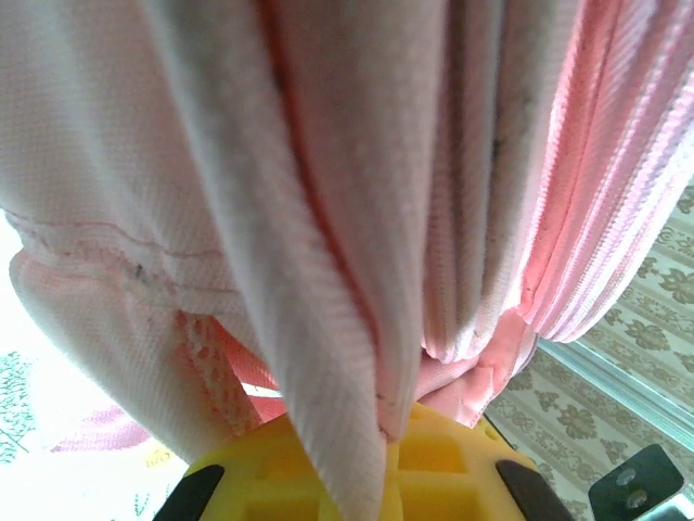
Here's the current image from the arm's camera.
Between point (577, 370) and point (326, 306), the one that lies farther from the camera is point (577, 370).
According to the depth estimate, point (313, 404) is 62 millimetres from the camera.
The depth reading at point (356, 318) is 65 millimetres.
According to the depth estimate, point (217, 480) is 61 millimetres from the camera.
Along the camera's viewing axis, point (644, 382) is 799 millimetres out.
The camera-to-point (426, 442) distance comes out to 71 millimetres.
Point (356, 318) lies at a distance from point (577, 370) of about 953 millimetres.
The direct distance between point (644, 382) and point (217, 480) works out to 961 millimetres.
